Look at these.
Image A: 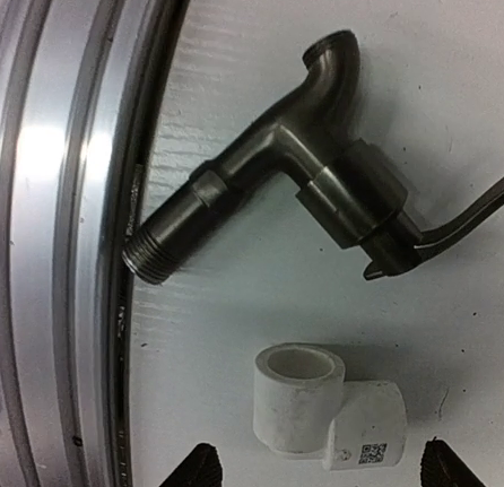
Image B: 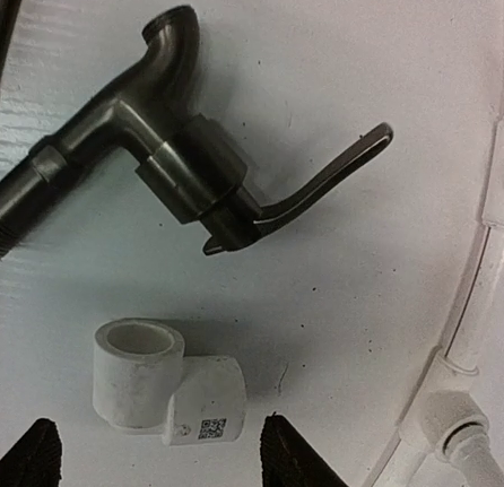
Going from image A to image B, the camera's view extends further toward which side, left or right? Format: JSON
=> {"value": "right"}
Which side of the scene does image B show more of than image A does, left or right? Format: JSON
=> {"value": "right"}
